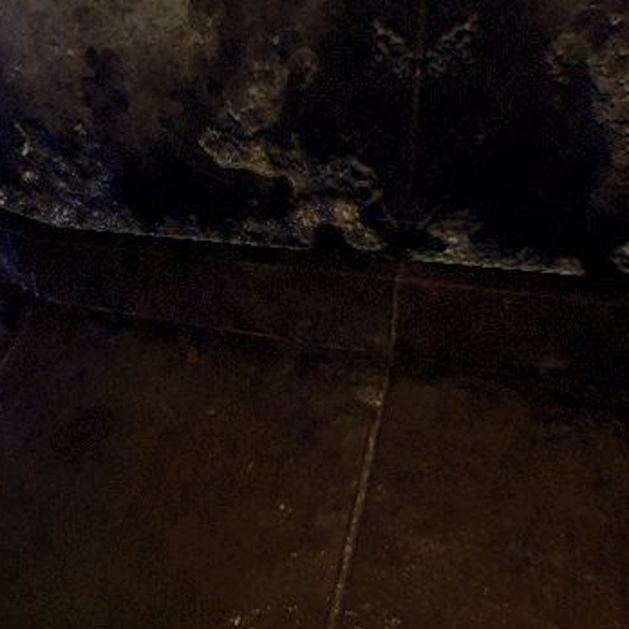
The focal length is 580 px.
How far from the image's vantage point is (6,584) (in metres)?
1.31

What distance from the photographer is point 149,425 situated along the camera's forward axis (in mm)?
1574

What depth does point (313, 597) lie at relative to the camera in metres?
1.29

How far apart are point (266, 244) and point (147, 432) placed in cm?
64

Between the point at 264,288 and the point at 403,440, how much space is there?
545mm

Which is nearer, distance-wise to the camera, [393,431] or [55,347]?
[393,431]

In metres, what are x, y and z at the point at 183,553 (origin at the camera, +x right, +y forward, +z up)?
(-0.32, 1.36, -0.57)

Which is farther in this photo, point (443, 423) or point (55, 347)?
point (55, 347)

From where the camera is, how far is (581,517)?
134 cm

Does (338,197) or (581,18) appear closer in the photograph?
(581,18)

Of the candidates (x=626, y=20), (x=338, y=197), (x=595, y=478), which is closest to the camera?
(x=626, y=20)

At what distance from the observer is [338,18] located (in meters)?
1.34

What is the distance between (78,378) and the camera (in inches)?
66.1

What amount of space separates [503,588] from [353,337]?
2.21 feet

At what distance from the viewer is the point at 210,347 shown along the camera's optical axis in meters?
1.67

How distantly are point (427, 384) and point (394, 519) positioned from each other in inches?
13.6

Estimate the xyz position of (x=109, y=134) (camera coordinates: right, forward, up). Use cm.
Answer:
(-62, 164, 54)

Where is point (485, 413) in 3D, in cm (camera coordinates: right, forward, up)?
(39, 148, -23)

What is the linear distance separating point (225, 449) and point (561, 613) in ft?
2.59

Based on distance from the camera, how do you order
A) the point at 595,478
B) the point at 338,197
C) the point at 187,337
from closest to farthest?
the point at 595,478
the point at 338,197
the point at 187,337

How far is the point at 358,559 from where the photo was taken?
4.36ft

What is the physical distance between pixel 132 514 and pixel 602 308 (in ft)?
3.97

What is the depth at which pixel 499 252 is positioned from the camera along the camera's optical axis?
1.53 meters
